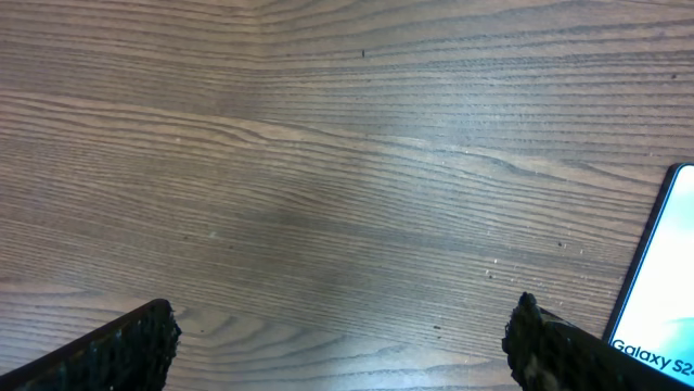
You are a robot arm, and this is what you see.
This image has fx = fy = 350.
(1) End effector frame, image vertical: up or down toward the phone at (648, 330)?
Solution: Down.
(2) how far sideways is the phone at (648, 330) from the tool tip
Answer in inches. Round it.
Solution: 9 inches to the right.
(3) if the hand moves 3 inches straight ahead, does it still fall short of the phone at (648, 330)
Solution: Yes.
